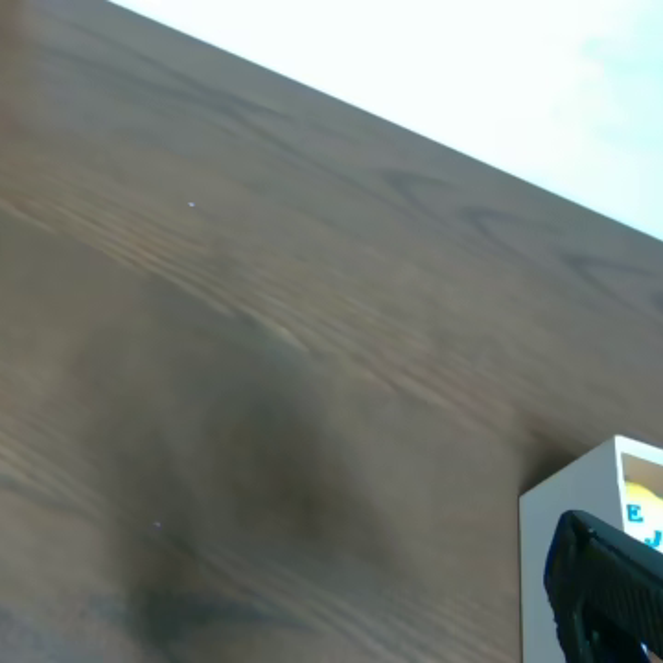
Input: For alignment with the yellow ball, is a rightward move of the end effector required? Yes or no?
Output: Yes.
Input: Estimate how far from the lens the yellow ball is. I need it in mm.
Output: Around 328 mm.
